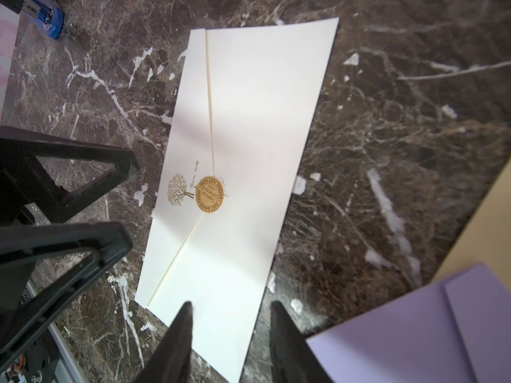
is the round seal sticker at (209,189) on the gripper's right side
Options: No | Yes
No
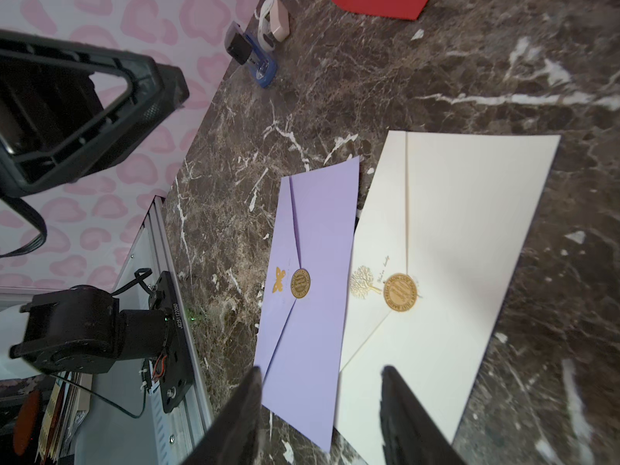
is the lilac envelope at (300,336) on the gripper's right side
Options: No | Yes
No
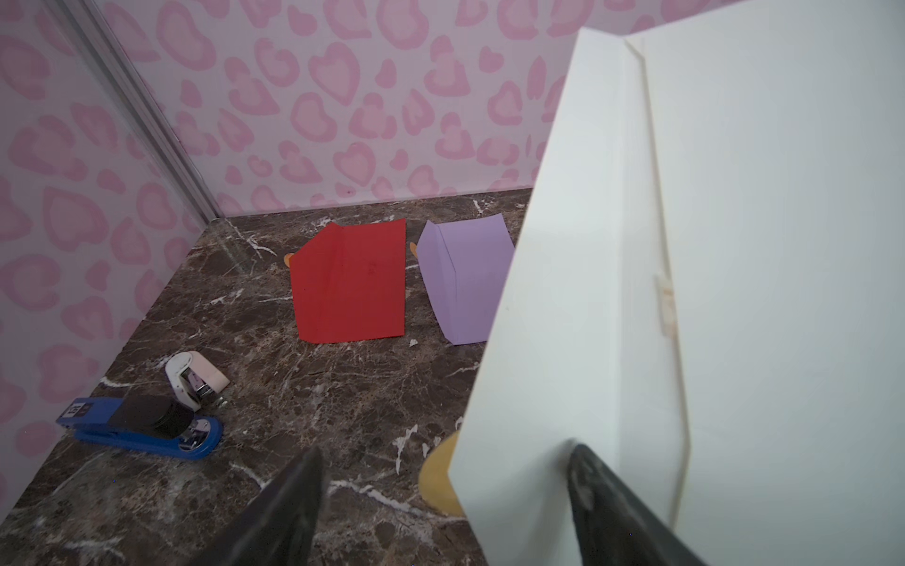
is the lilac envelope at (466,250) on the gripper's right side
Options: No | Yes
Yes
